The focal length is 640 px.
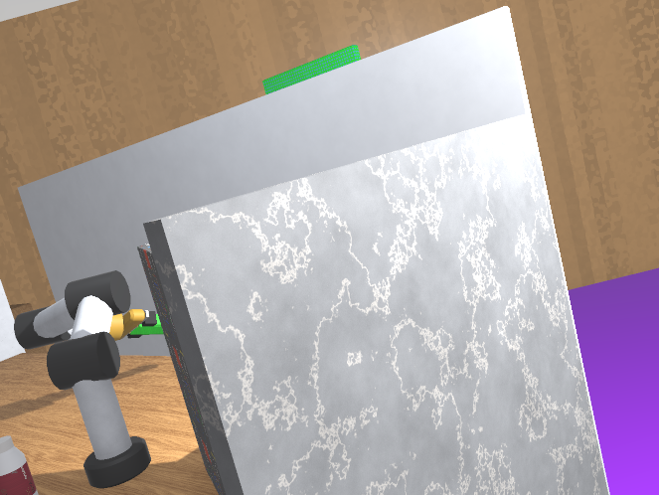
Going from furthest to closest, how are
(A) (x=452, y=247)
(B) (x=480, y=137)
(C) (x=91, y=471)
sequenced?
1. (C) (x=91, y=471)
2. (B) (x=480, y=137)
3. (A) (x=452, y=247)

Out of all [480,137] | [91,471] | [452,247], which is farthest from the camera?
[91,471]

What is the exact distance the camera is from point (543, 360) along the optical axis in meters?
0.783

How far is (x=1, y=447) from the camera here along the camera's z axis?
86.9cm

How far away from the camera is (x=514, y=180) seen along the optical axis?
77.2 centimetres

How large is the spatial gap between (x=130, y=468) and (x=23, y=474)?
144 millimetres

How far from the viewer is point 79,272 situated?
2.013 metres

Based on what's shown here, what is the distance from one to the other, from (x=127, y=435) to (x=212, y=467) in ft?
0.734

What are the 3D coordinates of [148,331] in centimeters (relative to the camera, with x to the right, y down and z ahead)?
(-36.6, 17.0, 130.0)

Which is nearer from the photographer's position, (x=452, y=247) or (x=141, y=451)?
(x=452, y=247)

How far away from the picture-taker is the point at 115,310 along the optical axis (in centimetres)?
96.0

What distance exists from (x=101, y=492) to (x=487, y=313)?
57.5cm

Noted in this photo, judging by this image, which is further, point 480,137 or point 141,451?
point 141,451

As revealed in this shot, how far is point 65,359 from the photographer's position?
863 mm

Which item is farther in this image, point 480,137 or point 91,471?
point 91,471

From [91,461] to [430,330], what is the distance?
560mm

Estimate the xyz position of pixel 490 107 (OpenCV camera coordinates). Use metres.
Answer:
(0.259, -0.225, 1.015)

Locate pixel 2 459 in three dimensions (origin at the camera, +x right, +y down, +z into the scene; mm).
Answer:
(-439, 285, 867)

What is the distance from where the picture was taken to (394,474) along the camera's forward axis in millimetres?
541

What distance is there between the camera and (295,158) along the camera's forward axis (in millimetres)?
1310

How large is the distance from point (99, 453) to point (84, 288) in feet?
0.781

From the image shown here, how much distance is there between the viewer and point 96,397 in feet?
2.879

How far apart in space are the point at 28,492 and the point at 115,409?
0.158m
